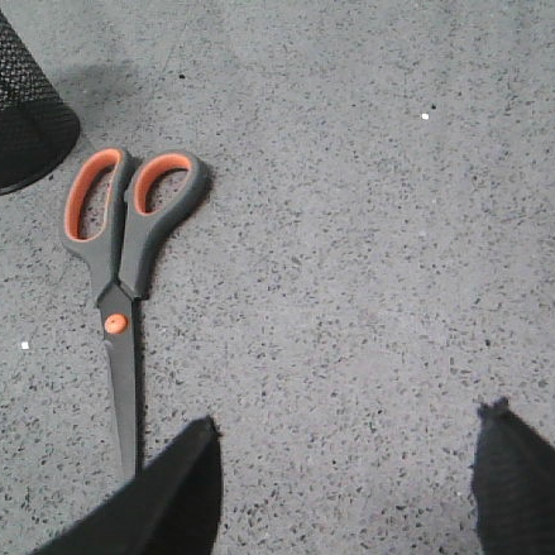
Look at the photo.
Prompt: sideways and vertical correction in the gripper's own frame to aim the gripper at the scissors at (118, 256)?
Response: Left 0.115 m / down 0.023 m

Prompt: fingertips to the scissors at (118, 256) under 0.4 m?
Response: Yes

